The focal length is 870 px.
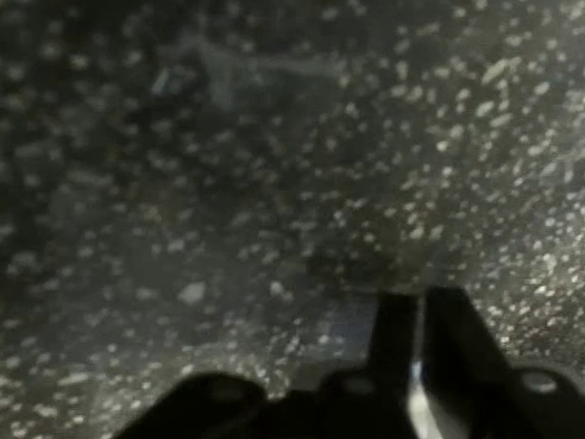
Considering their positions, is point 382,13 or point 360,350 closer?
point 382,13

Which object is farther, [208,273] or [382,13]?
[208,273]

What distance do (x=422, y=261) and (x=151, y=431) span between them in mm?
69

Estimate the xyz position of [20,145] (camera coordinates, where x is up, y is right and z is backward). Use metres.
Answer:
(0.009, -0.032, -0.103)

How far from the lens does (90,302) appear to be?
132 mm

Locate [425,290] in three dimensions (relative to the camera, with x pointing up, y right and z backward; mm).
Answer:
(-14, 26, -173)

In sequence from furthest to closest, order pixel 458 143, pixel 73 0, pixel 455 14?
1. pixel 458 143
2. pixel 455 14
3. pixel 73 0

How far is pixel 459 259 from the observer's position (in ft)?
0.554

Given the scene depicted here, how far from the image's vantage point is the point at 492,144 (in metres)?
0.142

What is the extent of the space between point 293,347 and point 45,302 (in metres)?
0.057

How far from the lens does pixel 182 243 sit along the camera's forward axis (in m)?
0.130

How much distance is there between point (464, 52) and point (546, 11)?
0.013 m

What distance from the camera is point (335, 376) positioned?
0.422 feet

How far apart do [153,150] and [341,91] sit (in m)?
0.027

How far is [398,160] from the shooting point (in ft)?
0.444

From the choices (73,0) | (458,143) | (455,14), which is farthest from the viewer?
(458,143)

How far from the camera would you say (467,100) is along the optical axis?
13.0 centimetres

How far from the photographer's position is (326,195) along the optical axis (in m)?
0.135

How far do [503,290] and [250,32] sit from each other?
10.4cm

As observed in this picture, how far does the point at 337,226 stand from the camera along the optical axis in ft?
0.470

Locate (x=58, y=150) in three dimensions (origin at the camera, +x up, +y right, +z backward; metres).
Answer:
(0.008, -0.029, -0.106)

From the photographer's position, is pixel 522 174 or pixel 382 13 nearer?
pixel 382 13
